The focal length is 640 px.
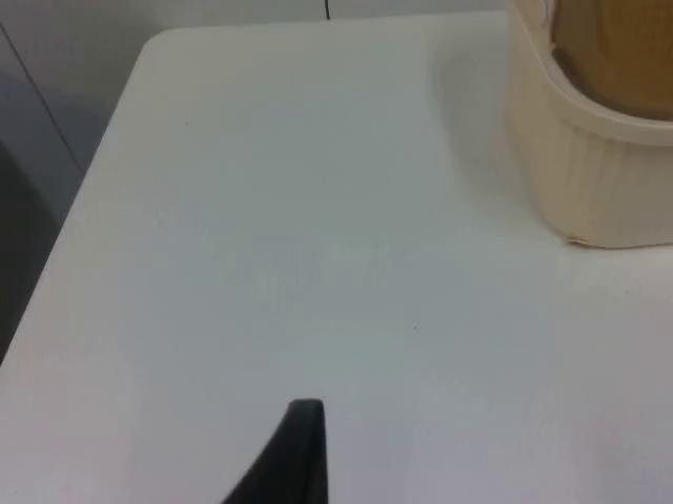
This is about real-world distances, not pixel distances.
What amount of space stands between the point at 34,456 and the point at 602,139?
40.9 cm

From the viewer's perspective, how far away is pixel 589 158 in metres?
0.43

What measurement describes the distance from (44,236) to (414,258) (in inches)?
30.23

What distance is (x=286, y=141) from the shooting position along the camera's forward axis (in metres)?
0.60

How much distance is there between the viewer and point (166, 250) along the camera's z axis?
0.52 metres

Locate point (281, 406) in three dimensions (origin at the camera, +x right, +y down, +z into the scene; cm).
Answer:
(-3.8, 9.2, 41.4)

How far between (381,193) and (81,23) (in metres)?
0.46

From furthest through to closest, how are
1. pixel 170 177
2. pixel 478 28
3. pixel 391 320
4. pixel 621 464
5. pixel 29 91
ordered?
pixel 29 91
pixel 478 28
pixel 170 177
pixel 391 320
pixel 621 464

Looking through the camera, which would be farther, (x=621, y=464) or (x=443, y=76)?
(x=443, y=76)

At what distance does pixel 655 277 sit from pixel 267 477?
17.51 inches

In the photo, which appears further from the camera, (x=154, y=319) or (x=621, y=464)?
(x=154, y=319)

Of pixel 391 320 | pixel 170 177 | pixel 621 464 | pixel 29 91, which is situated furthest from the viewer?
pixel 29 91

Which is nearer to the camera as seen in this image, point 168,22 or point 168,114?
point 168,114

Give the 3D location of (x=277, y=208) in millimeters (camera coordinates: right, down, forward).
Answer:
(-53, -46, 538)

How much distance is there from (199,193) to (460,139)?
0.773 ft

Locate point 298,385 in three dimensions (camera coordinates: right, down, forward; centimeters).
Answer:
(-2.8, 8.0, 42.3)

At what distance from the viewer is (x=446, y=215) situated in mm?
517

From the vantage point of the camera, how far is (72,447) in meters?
0.41

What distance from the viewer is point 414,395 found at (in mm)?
412

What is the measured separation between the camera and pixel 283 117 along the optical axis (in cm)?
62.3

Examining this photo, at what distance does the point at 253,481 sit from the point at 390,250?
41.2 centimetres

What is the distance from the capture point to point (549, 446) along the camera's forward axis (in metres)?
0.38

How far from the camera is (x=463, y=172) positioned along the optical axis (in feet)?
1.80
